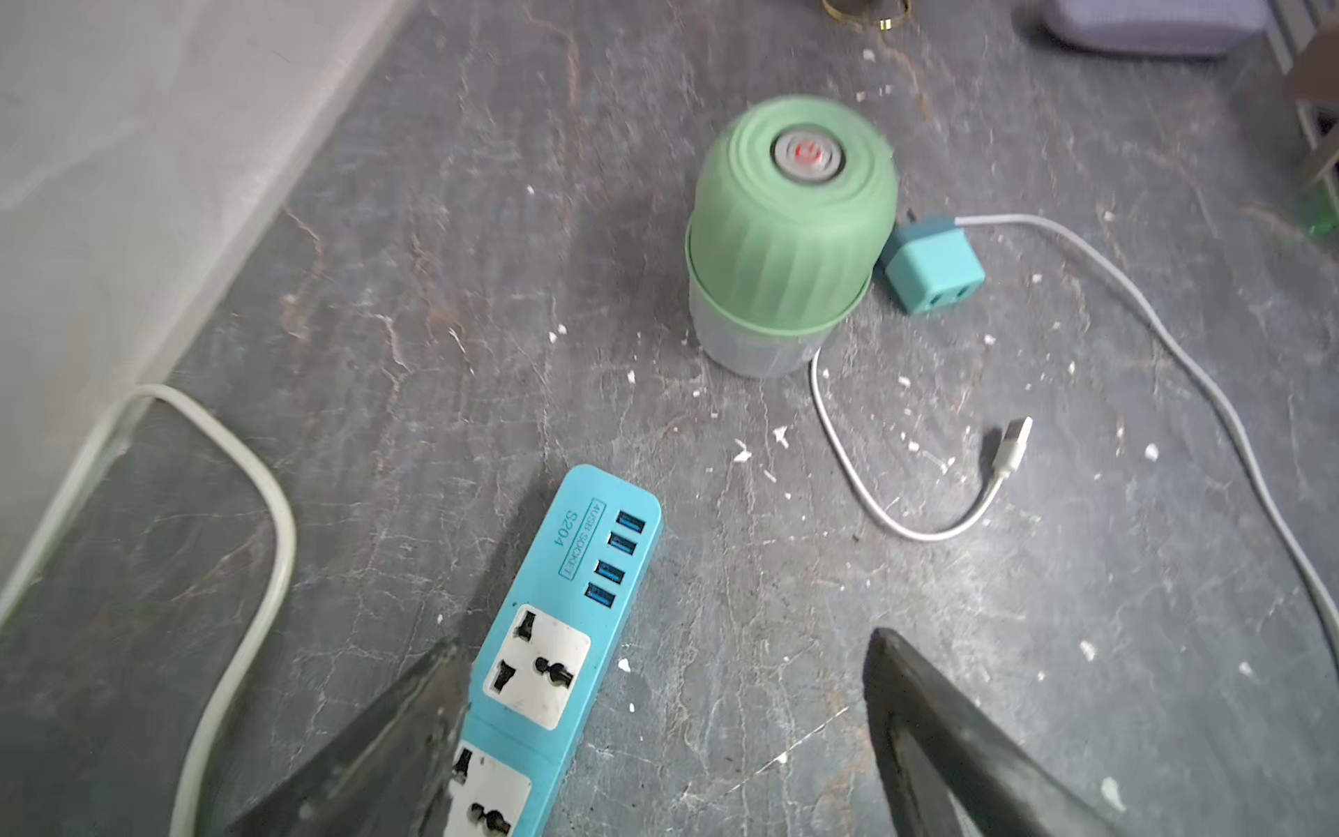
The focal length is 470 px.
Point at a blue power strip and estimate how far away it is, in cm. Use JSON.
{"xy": [551, 643], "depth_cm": 19.5}
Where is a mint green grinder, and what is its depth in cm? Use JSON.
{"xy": [792, 216], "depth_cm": 17.1}
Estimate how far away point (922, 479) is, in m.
0.25
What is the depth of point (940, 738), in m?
0.07
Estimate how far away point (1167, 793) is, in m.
0.20
